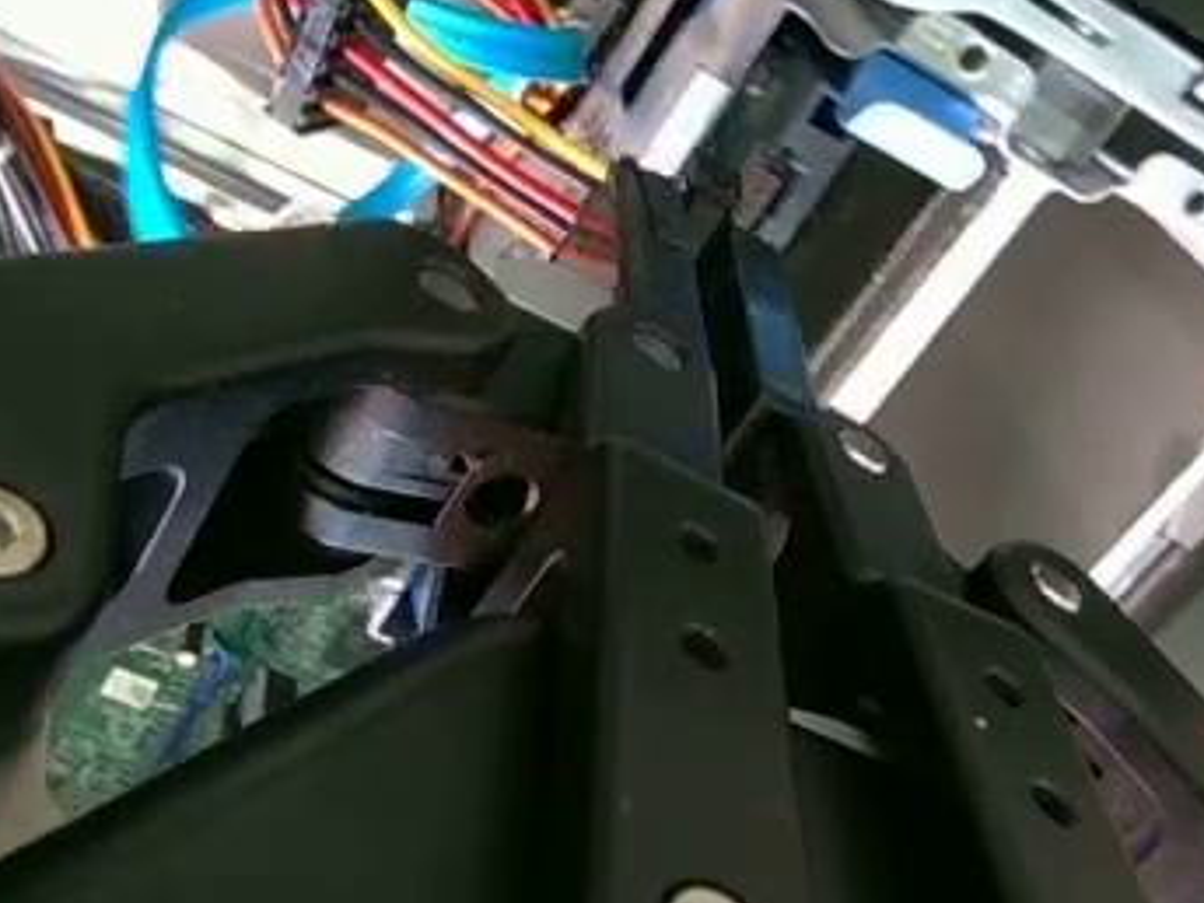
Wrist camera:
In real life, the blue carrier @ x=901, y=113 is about 2 centimetres long.
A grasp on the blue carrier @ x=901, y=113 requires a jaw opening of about 1 centimetre.
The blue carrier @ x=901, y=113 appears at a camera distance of 15 centimetres.
